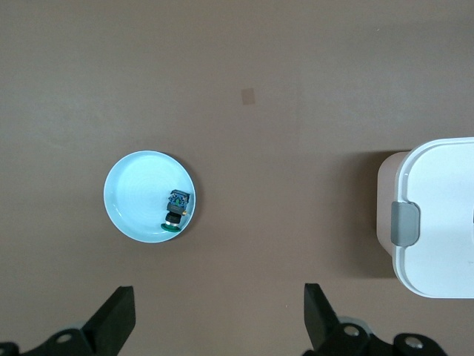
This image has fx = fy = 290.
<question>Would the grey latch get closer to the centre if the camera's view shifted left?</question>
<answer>No.</answer>
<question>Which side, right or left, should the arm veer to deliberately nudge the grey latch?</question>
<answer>Right.</answer>
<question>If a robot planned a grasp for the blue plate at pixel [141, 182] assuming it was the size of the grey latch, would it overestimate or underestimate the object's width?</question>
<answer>Underestimate.</answer>
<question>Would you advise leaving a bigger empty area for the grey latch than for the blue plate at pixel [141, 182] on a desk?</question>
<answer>No.</answer>
